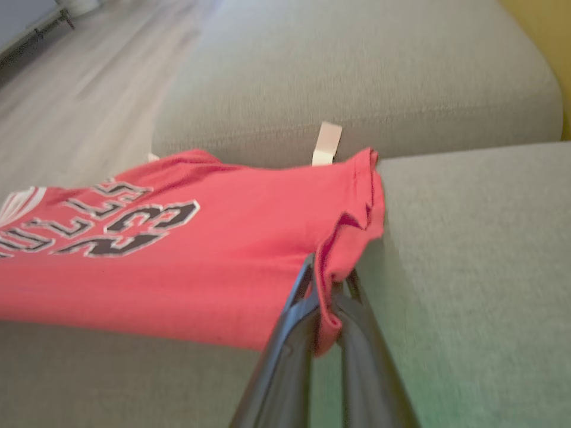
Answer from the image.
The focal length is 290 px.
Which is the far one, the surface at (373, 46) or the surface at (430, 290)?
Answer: surface at (373, 46)
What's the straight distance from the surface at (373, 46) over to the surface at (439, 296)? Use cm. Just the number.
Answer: 35.5
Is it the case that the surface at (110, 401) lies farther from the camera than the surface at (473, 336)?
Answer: yes
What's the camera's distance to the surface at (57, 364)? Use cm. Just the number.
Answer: 18.3
